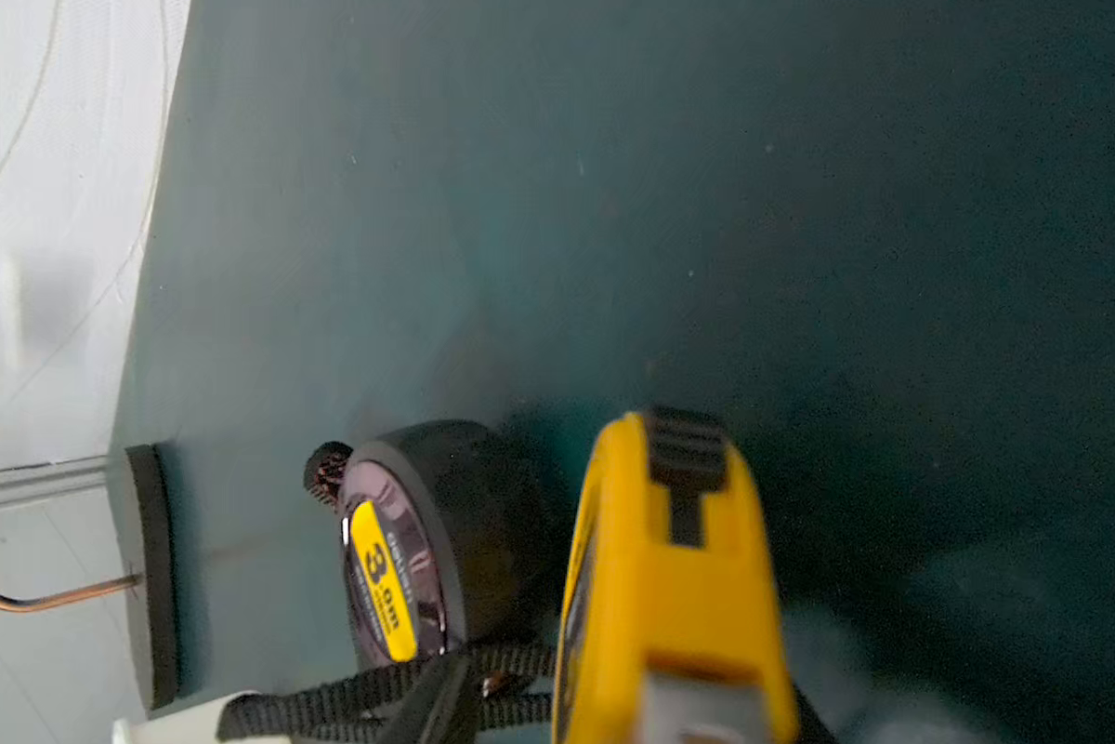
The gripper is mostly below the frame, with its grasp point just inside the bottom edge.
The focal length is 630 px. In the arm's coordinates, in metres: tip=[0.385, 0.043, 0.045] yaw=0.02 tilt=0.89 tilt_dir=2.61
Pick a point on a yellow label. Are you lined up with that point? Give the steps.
Yellow label: at (367, 534)
Where the gripper would land if it went straight down: (723, 625)
Offset right in the picture ≈ -0.072 m
Offset up in the picture ≈ 0.008 m
Picture right, in the arm's axes = (cos(yaw), sin(yaw)) = (cos(0.02), sin(0.02)) = (1.000, 0.020)
Picture up, in the arm's axes = (-sin(yaw), cos(yaw)) = (-0.020, 1.000)
Move = offset right × picture right + offset up × picture up = -0.072 × (1.000, 0.020) + 0.008 × (-0.020, 1.000) = (-0.072, 0.007) m
New position = tip + move = (0.385, 0.043) + (-0.072, 0.007) = (0.313, 0.050) m
Length of the move = √((-0.072)² + 0.007²) = 0.072 m
Lined up (within 0.02 m)? 0.072 ≥ 0.02, so no
